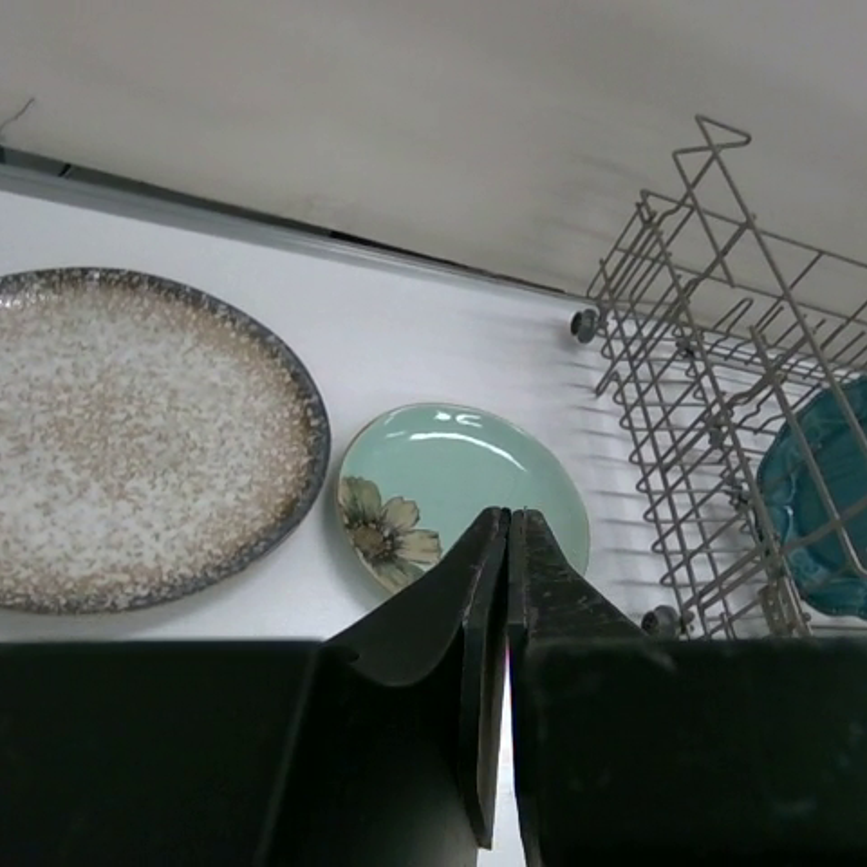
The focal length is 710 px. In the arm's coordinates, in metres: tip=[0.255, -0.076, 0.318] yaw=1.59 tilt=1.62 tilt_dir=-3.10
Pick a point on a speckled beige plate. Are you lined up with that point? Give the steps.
Speckled beige plate: pixel (143, 434)
Where the gripper would land, going straight down: (291, 848)
Error right in the picture ~ -0.150 m
Error up in the picture ~ 0.231 m
Picture right, in the arm's axes = (cos(yaw), sin(yaw)) = (cos(1.59), sin(1.59)) = (-0.019, 1.000)
Picture up, in the arm's axes = (-sin(yaw), cos(yaw)) = (-1.000, -0.019)
Move = error right * picture right + error up * picture up = -0.150 * (-0.019, 1.000) + 0.231 * (-1.000, -0.019) = (-0.228, -0.154) m
Target = tip + move = (0.255, -0.076) + (-0.228, -0.154) = (0.027, -0.230) m
Distance to move = sqrt((-0.228)**2 + (-0.154)**2) = 0.275 m
Lined up (within 0.02 m)? 0.275 >= 0.02, so no
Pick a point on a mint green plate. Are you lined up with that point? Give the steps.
Mint green plate: pixel (428, 465)
Where the gripper would land, going straight down: (291, 848)
Error right in the picture ~ 0.044 m
Error up in the picture ~ 0.268 m
Picture right, in the arm's axes = (cos(yaw), sin(yaw)) = (cos(1.59), sin(1.59)) = (-0.019, 1.000)
Picture up, in the arm's axes = (-sin(yaw), cos(yaw)) = (-1.000, -0.019)
Move = error right * picture right + error up * picture up = 0.044 * (-0.019, 1.000) + 0.268 * (-1.000, -0.019) = (-0.269, 0.039) m
Target = tip + move = (0.255, -0.076) + (-0.269, 0.039) = (-0.014, -0.037) m
Distance to move = sqrt((-0.269)**2 + 0.039**2) = 0.272 m
Lined up (within 0.02 m)? 0.272 >= 0.02, so no
